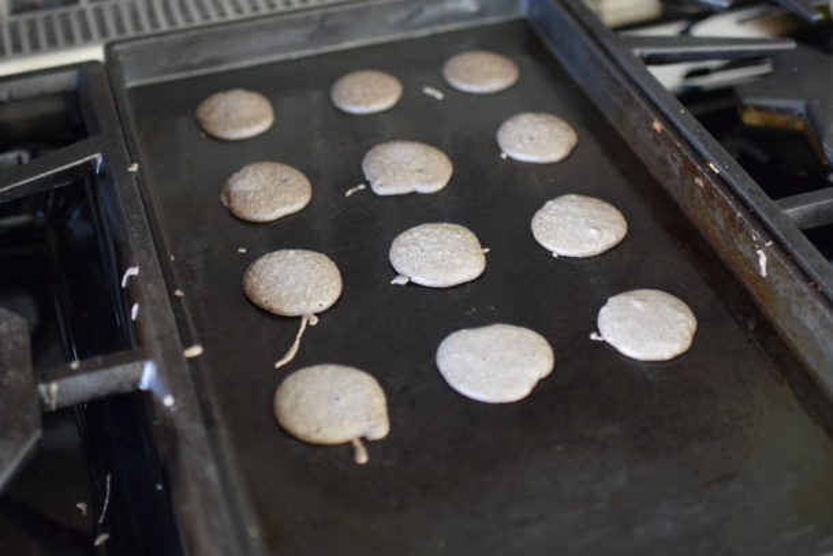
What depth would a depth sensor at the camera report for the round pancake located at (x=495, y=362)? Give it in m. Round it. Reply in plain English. Estimated at 0.67 m.
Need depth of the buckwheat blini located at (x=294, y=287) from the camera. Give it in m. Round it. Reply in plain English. The camera is 0.71 m from the buckwheat blini located at (x=294, y=287).
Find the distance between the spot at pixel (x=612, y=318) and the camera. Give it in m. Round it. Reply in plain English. It's 0.69 m away.
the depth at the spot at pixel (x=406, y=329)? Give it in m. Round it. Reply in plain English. Maybe 0.70 m.
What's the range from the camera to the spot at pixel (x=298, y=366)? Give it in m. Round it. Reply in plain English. 0.68 m, roughly.
